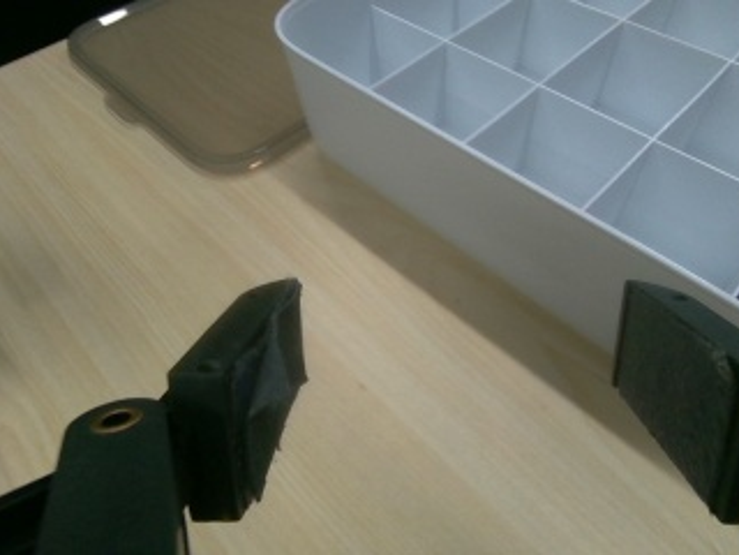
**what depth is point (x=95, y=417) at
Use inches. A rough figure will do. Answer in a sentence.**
Point (x=95, y=417) sits about 3 inches away.

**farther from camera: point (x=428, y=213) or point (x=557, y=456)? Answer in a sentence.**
I think point (x=428, y=213).

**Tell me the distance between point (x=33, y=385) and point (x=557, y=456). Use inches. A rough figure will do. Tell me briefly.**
Roughly 9 inches in a straight line.

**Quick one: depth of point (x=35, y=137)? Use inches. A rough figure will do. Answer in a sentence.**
It's roughly 14 inches from the lens.

